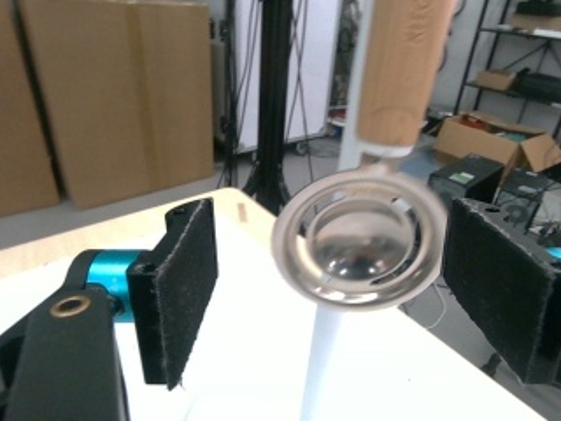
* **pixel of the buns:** Buns not found.
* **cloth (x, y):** Not found.
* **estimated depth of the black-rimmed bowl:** No black-rimmed bowl visible.
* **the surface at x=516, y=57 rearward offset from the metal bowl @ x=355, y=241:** 2.48 m.
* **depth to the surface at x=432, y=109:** 3.06 m.
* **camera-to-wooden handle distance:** 0.13 m.
